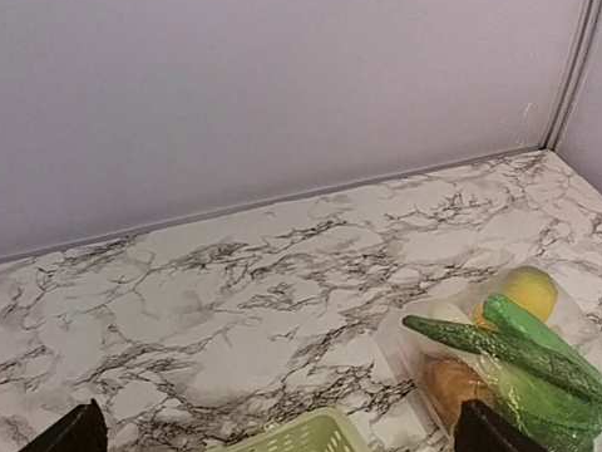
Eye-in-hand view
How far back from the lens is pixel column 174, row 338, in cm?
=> Estimated at 44 cm.
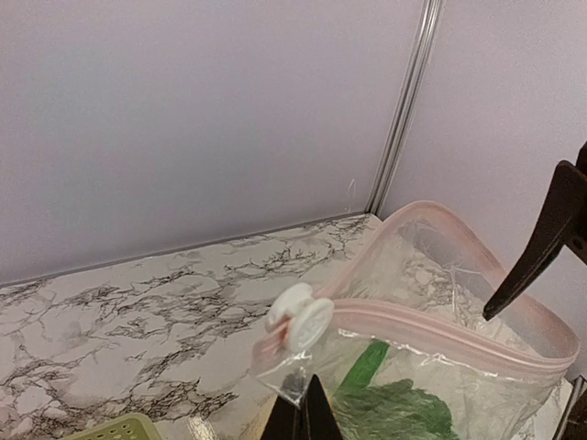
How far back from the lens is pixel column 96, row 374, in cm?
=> Estimated at 33 cm.
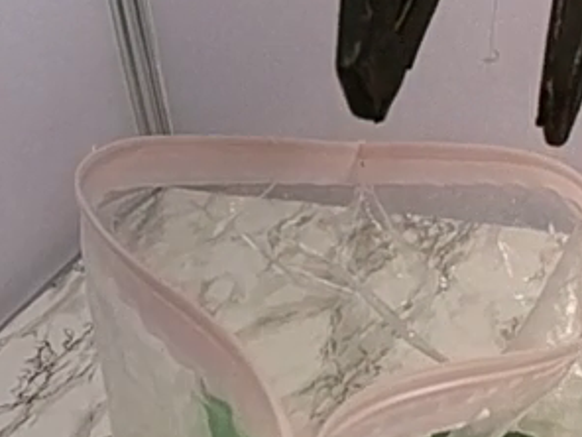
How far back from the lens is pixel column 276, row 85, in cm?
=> Estimated at 79 cm.
